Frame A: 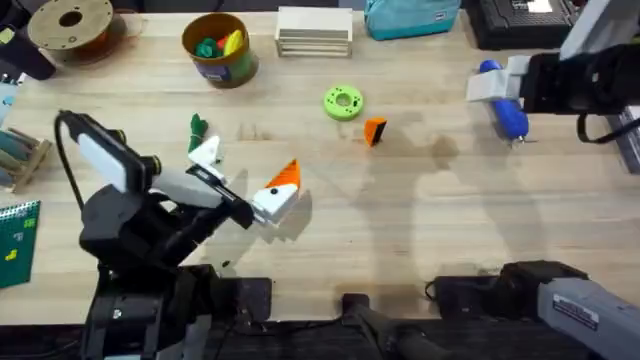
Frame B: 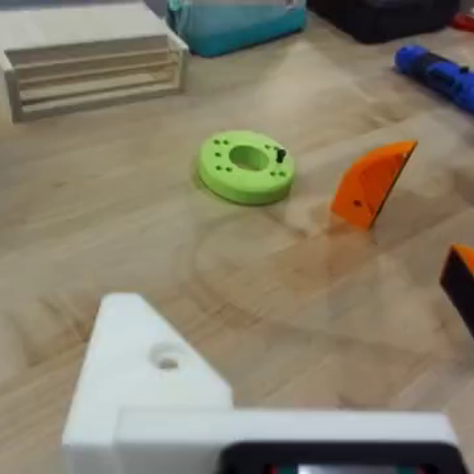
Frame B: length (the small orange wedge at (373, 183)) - 8 centimetres
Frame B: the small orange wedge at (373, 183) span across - 4 centimetres
